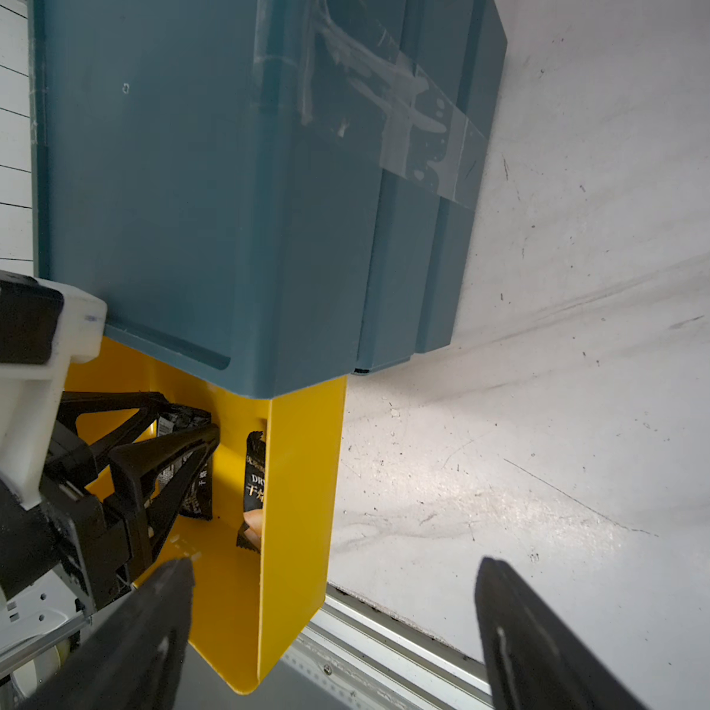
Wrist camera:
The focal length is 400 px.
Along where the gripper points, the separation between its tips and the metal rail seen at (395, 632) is 16.6 cm.
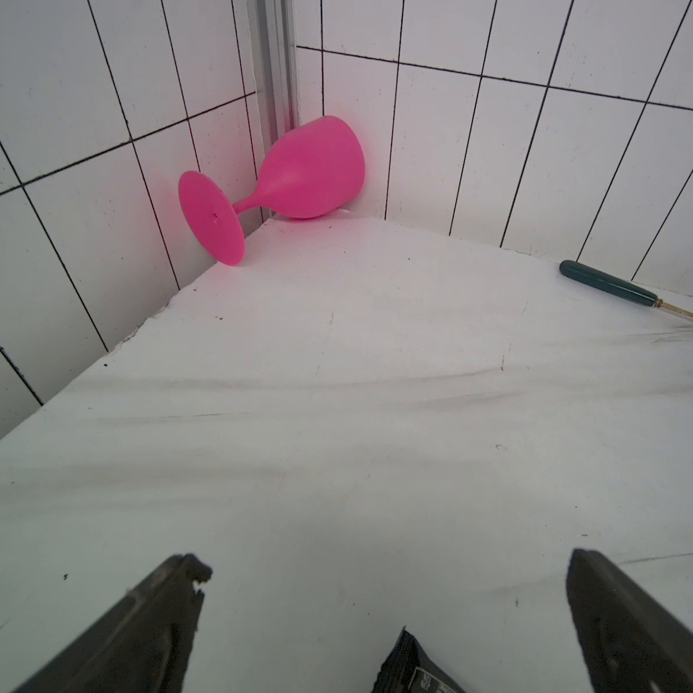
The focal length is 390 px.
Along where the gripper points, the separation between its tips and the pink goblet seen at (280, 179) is 34.4 cm.
